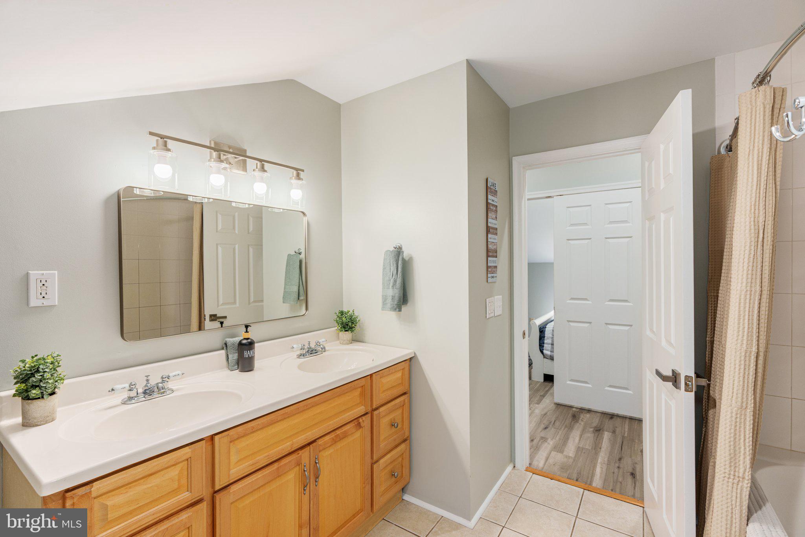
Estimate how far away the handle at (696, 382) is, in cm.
144.3
